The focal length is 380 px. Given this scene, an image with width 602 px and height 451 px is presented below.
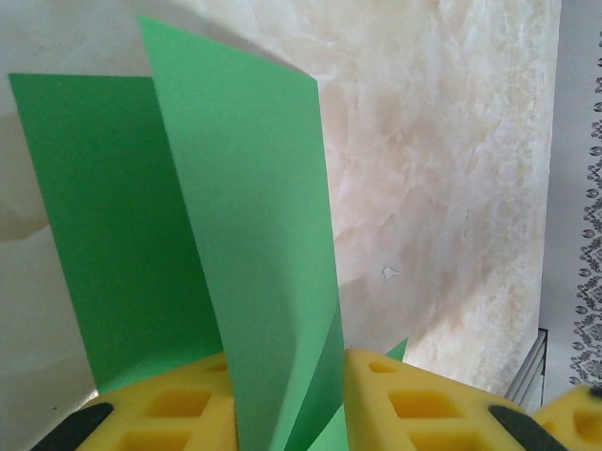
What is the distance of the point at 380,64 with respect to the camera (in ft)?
0.577

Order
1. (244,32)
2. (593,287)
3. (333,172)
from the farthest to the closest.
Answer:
(593,287), (333,172), (244,32)

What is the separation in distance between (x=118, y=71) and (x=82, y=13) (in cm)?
1.3

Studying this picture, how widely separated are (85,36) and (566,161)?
0.637 m

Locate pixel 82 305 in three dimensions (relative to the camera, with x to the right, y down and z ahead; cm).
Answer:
(-5.2, 1.9, 8.7)

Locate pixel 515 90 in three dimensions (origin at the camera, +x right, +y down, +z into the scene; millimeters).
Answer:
(200, -126, 351)

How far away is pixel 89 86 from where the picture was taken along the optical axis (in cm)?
8.5

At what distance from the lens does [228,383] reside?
0.236 ft

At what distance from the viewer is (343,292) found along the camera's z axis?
0.551 feet

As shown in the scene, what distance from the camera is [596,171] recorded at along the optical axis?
1.731ft

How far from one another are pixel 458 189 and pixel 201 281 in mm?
209

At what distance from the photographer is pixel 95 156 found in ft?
0.283

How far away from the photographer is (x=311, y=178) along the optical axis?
136mm

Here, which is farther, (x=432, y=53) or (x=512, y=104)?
(x=512, y=104)

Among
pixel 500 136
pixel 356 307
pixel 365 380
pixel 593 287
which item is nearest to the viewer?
pixel 365 380

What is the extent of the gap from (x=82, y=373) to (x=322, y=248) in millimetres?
87

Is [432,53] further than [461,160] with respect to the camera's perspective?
No

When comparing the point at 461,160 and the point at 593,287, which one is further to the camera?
the point at 593,287

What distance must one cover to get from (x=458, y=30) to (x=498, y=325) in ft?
0.919

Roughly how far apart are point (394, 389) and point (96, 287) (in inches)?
2.80

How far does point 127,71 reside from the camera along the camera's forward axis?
9.1cm

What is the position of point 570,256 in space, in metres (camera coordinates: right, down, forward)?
(0.404, 0.047, 0.561)

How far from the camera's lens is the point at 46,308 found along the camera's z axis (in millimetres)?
82
